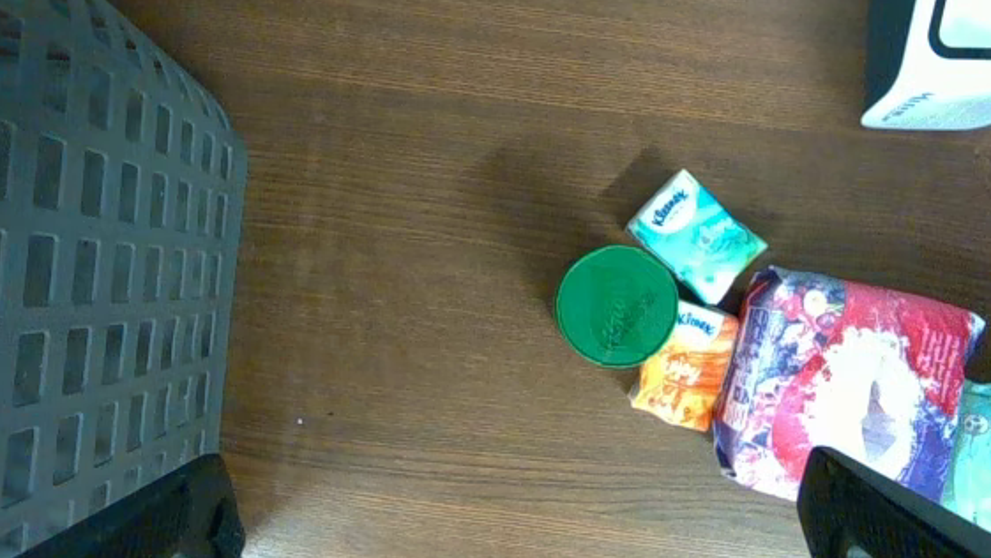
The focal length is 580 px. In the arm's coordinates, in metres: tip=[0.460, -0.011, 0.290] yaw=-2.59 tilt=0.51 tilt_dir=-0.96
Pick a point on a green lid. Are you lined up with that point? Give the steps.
Green lid: at (615, 304)
Going straight down, the gripper lands at: (533, 351)
Gap right in the image ≈ 0.045 m
Gap up in the image ≈ 0.032 m
Image right, in the arm's axes = (cos(yaw), sin(yaw)) = (cos(-2.59), sin(-2.59)) = (-0.852, -0.524)
Image up, in the arm's axes = (-sin(yaw), cos(yaw)) = (0.524, -0.852)
Move = gap right × image right + gap up × image up = 0.045 × (-0.852, -0.524) + 0.032 × (0.524, -0.852) = (-0.022, -0.051) m
New position = tip + move = (0.460, -0.011) + (-0.022, -0.051) = (0.438, -0.062) m
Distance to move = √((-0.022)² + (-0.051)²) = 0.056 m
Lined up (within 0.02 m)? 0.056 ≥ 0.02, so no
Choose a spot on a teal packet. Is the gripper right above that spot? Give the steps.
Teal packet: at (682, 226)
Going straight down, the gripper lands at: (533, 351)
Gap right in the image ≈ 0.092 m
Gap up in the image ≈ 0.082 m
Image right, in the arm's axes = (cos(yaw), sin(yaw)) = (cos(-2.59), sin(-2.59)) = (-0.852, -0.524)
Image up, in the arm's axes = (-sin(yaw), cos(yaw)) = (0.524, -0.852)
Move = gap right × image right + gap up × image up = 0.092 × (-0.852, -0.524) + 0.082 × (0.524, -0.852) = (-0.035, -0.118) m
New position = tip + move = (0.460, -0.011) + (-0.035, -0.118) = (0.425, -0.129) m
Distance to move = √((-0.035)² + (-0.118)²) = 0.123 m
Lined up (within 0.02 m)? 0.123 ≥ 0.02, so no
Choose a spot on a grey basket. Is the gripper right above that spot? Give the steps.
Grey basket: at (101, 158)
Going straight down, the gripper lands at: (533, 351)
Gap right in the image ≈ -0.188 m
Gap up in the image ≈ 0.092 m
Image right, in the arm's axes = (cos(yaw), sin(yaw)) = (cos(-2.59), sin(-2.59)) = (-0.852, -0.524)
Image up, in the arm's axes = (-sin(yaw), cos(yaw)) = (0.524, -0.852)
Move = gap right × image right + gap up × image up = -0.188 × (-0.852, -0.524) + 0.092 × (0.524, -0.852) = (0.208, 0.020) m
New position = tip + move = (0.460, -0.011) + (0.208, 0.020) = (0.668, 0.009) m
Distance to move = √(0.208² + 0.020²) = 0.209 m
Lined up (within 0.02 m)? 0.209 ≥ 0.02, so no
